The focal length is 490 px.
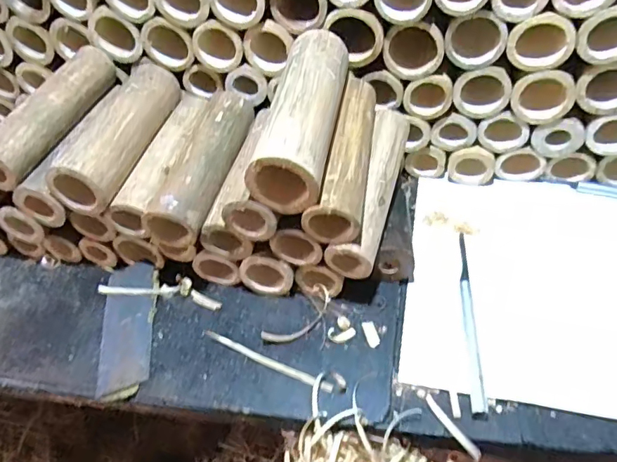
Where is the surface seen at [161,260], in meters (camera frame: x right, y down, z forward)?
(-0.152, 0.030, 0.505)

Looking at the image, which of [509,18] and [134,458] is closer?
[509,18]

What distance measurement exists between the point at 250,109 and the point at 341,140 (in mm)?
135

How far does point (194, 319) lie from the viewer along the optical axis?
476mm

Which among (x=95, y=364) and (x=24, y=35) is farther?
(x=24, y=35)

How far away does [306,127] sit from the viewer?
381 mm

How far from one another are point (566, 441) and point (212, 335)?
0.987ft

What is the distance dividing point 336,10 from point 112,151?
24.7 centimetres

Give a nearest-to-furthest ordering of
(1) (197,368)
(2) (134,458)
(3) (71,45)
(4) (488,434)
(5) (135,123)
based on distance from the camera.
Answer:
1. (4) (488,434)
2. (1) (197,368)
3. (5) (135,123)
4. (3) (71,45)
5. (2) (134,458)

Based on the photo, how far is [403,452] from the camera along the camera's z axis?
0.398 metres

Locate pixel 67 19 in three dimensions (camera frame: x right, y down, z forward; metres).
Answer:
(-0.256, -0.226, 0.521)

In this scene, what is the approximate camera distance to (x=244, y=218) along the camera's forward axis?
0.416 m

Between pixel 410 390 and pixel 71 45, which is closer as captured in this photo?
pixel 410 390

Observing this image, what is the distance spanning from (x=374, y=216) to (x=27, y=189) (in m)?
0.324

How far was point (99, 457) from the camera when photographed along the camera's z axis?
3.105 feet

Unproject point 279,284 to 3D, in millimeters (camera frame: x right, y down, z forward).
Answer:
(-28, 51, 472)

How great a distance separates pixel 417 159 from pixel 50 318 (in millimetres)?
436

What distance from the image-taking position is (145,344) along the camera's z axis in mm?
456

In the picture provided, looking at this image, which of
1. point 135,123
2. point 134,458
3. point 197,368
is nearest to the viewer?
point 197,368

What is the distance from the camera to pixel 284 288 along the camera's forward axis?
1.550ft

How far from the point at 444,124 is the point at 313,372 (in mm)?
305

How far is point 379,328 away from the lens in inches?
17.67

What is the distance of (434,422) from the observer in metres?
0.391
